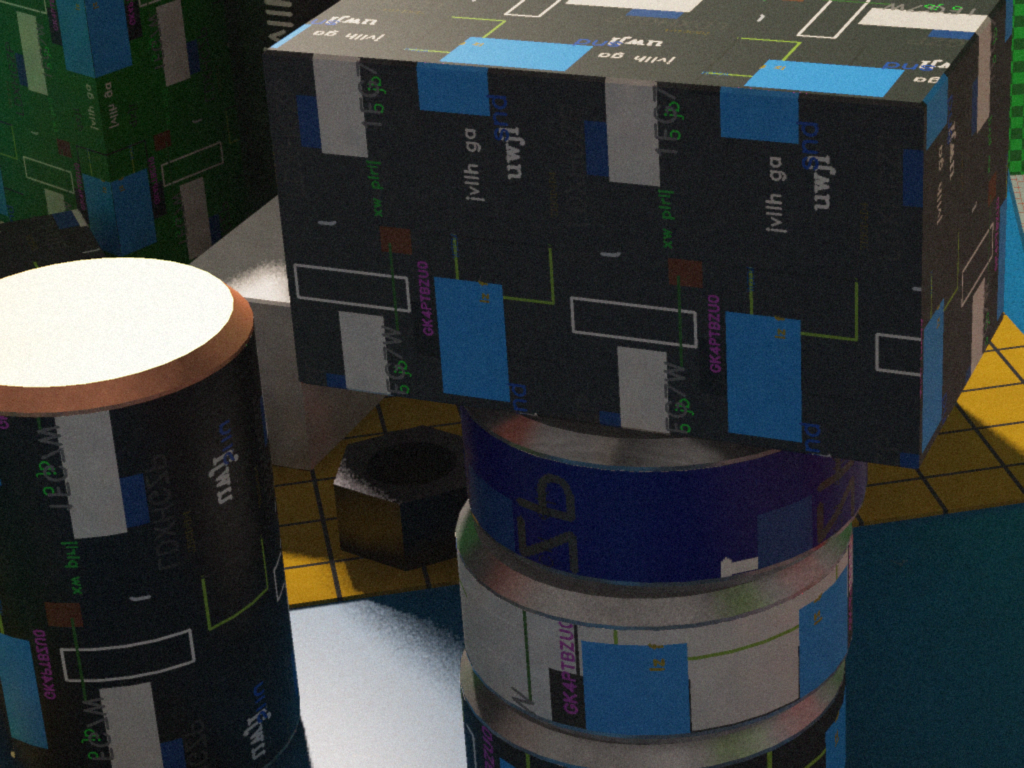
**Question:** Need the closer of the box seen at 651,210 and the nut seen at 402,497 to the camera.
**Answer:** The box.

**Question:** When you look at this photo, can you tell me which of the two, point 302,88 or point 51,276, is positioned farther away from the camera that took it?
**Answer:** Point 51,276.

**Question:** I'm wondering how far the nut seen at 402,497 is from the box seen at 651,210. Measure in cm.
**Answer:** Roughly 19.6 centimeters.

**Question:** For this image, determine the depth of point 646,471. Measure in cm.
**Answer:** Roughly 46.8 centimeters.

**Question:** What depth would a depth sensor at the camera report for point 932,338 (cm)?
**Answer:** Roughly 44.7 centimeters.

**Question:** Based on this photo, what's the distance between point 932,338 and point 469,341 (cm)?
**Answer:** Roughly 9.2 centimeters.

